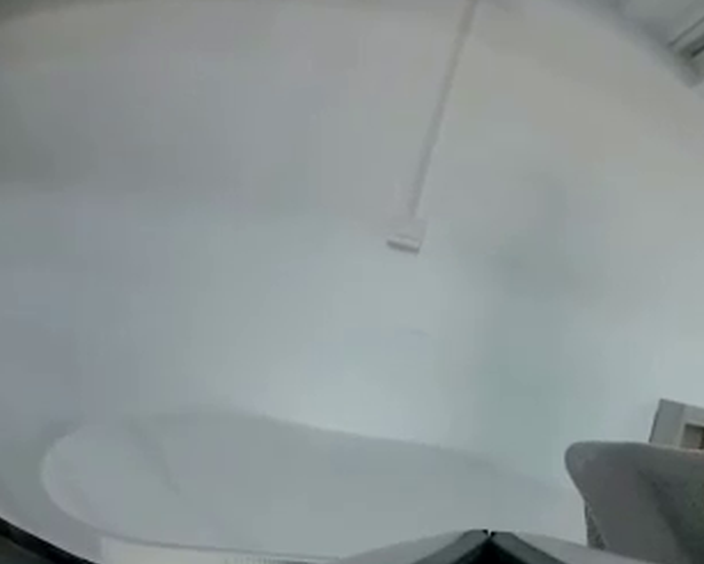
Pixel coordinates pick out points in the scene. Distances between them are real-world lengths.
how far apart point (569,443) and point (260,173)
Tell me briefly.
Answer: The distance separating point (569,443) and point (260,173) is roughly 126.7 cm.
Which is at a greater distance from the camera, point (260,173) or point (278,533)? Answer in a sentence.
Answer: Ranking point (260,173) and point (278,533) by depth, the farther comes out as point (260,173).
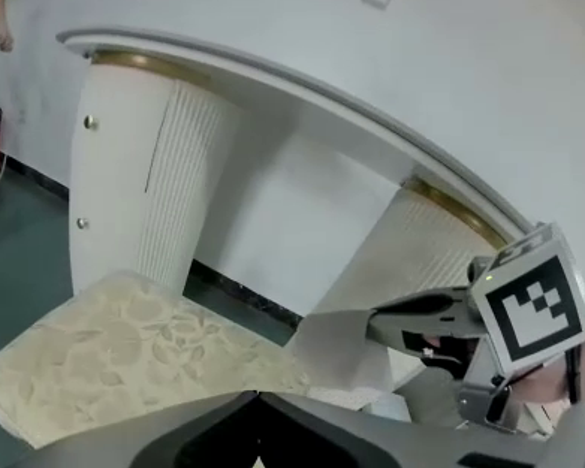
how far apart point (142,124) and point (136,205)
Tell me briefly.
Answer: The distance separating point (142,124) and point (136,205) is roughly 16.3 cm.
Which is at a greater distance from the camera, point (156,325) or point (379,160)? Answer in a sentence.
Answer: Ranking point (156,325) and point (379,160) by depth, the farther comes out as point (379,160).
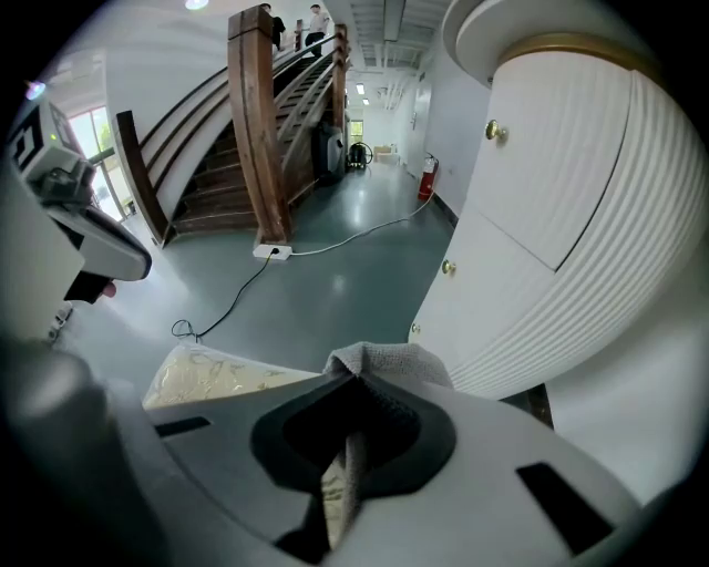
how far apart point (299,329) and point (386,361)
Tell me briefly.
Answer: The distance separating point (299,329) and point (386,361) is roughly 53.6 cm.
Which is at a greater distance from the camera, point (249,336) or point (447,289)? Answer in a sentence.
Answer: Ranking point (249,336) and point (447,289) by depth, the farther comes out as point (249,336).
